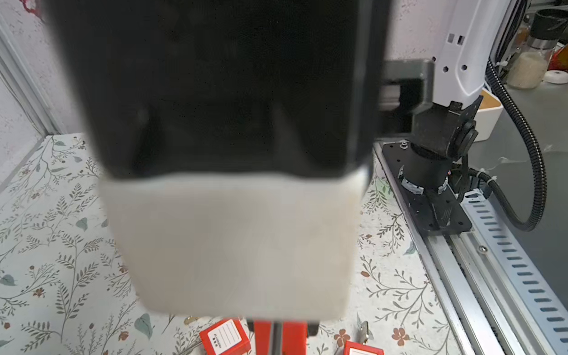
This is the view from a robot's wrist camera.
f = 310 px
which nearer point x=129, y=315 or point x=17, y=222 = Point x=129, y=315
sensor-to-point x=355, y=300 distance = 14.2 inches
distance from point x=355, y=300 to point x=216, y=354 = 6.7 inches
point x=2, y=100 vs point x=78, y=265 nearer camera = Point x=78, y=265
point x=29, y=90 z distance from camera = 26.6 inches
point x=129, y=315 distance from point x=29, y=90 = 23.6 inches
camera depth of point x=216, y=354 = 11.8 inches
